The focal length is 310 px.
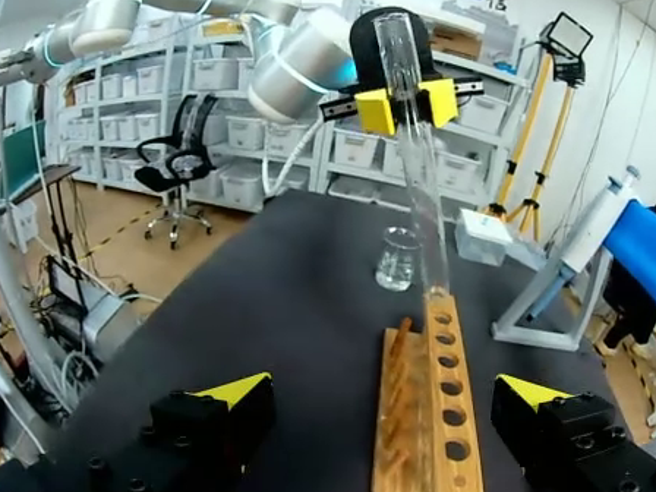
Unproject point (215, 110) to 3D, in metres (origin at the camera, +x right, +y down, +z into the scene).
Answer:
(-0.964, -1.114, 2.276)

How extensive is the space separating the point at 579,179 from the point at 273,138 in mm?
2377

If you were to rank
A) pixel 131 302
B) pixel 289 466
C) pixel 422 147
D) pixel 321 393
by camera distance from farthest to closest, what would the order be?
pixel 131 302
pixel 321 393
pixel 289 466
pixel 422 147

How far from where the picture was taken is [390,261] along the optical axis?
45.5cm

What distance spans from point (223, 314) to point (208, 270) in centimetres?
11.0

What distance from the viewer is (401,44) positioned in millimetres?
142

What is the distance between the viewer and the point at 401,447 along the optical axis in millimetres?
235

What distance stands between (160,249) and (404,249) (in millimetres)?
1896

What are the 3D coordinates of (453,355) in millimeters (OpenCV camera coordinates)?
(113, 101, 255)

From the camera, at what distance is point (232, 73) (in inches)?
74.59

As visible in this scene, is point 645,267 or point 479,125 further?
point 479,125

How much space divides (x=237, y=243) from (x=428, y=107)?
0.464 metres

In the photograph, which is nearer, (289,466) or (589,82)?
(289,466)

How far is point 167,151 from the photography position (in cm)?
222.1

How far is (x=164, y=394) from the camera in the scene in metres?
0.274

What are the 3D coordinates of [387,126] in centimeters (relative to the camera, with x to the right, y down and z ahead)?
(3.1, -6.7, 16.2)

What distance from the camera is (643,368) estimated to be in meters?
1.136

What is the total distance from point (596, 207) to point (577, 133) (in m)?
2.363

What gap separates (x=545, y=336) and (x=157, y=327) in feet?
1.854

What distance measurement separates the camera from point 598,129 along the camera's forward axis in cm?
163.3

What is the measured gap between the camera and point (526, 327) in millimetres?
415

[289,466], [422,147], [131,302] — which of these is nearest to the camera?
[422,147]
